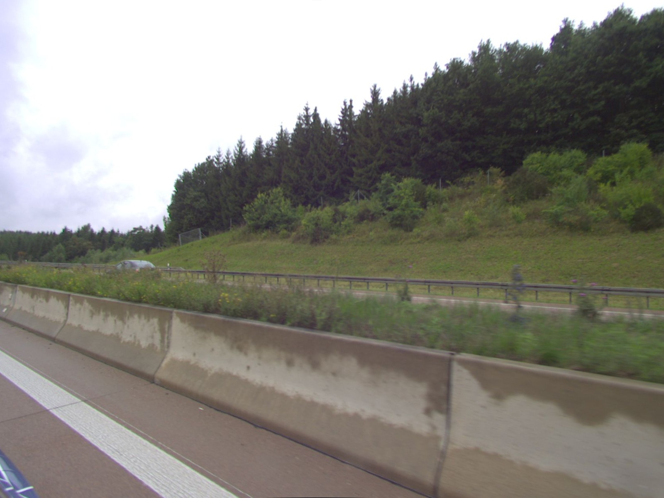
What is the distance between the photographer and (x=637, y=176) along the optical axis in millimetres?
29093

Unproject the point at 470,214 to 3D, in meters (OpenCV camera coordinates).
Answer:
(10.51, -2.52, 31.79)

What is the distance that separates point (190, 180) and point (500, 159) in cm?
4890

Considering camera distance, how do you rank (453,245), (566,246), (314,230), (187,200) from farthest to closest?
(187,200) > (314,230) > (453,245) > (566,246)

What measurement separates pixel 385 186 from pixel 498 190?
36.5 feet

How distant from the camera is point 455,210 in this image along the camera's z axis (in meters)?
35.8

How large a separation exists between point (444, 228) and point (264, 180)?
1281 inches

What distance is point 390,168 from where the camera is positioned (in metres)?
51.8

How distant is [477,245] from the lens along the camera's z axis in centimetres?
3039

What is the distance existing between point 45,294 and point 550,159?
37.9 m

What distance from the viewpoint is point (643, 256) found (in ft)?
76.0

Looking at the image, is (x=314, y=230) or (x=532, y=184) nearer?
(x=532, y=184)

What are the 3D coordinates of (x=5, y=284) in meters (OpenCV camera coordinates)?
(-8.08, 0.86, 9.98)

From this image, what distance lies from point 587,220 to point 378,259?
47.8ft

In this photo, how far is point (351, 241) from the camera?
3904cm

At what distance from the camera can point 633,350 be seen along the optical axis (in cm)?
254

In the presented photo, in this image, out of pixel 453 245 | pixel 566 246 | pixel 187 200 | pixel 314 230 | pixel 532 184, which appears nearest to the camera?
pixel 566 246

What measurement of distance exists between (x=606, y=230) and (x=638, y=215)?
5.95ft

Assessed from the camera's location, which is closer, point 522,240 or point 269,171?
point 522,240

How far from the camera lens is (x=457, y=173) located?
47475 millimetres

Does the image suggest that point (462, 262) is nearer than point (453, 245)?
Yes

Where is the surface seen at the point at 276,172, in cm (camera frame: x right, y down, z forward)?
(-805, -1088, 5976)

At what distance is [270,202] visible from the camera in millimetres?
50676
